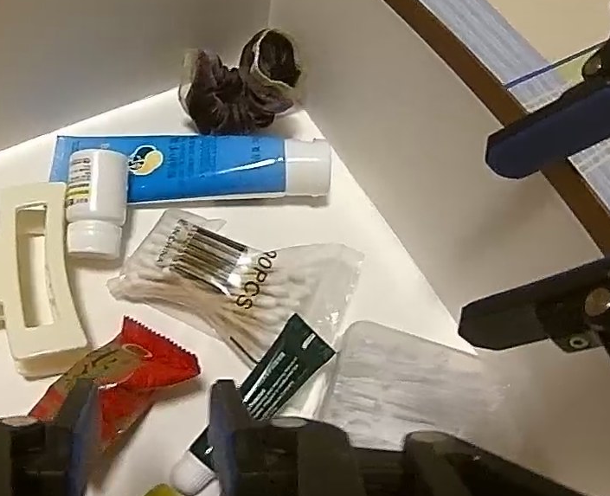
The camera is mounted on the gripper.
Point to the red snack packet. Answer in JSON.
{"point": [124, 373]}
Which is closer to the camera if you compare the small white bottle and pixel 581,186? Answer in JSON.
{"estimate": "pixel 581,186"}
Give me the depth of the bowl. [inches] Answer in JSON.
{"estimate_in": null}
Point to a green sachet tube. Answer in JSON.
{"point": [279, 369]}
